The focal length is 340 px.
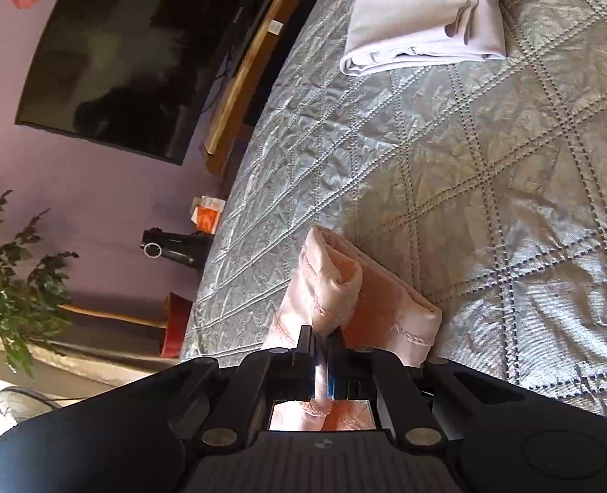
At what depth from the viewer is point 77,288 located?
1353 millimetres

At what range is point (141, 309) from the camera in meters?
1.51

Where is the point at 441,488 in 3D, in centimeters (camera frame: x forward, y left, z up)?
(4.1, -2.1, -3.8)

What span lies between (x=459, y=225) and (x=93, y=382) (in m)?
1.52

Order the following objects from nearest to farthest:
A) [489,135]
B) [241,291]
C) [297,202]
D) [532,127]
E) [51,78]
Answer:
[532,127], [489,135], [297,202], [241,291], [51,78]

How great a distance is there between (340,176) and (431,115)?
3.75 inches

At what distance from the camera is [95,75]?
2.708ft

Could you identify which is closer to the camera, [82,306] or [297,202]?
[297,202]

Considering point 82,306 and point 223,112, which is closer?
point 223,112

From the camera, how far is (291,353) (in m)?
0.10

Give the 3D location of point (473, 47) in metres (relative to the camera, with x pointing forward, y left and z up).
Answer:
(0.142, -0.087, 0.105)

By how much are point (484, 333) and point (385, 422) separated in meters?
0.08

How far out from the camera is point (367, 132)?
0.797 ft

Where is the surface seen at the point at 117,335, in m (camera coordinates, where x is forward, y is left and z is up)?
(1.310, 0.814, -0.381)

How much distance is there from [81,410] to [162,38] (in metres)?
1.12

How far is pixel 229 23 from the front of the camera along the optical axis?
0.92 m

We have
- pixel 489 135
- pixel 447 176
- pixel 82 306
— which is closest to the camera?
pixel 489 135

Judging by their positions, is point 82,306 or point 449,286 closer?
point 449,286

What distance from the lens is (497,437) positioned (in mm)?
49

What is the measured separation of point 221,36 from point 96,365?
1.30m

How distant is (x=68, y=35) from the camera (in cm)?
72.1

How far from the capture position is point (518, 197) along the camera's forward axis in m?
0.12

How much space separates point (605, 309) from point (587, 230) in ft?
0.10
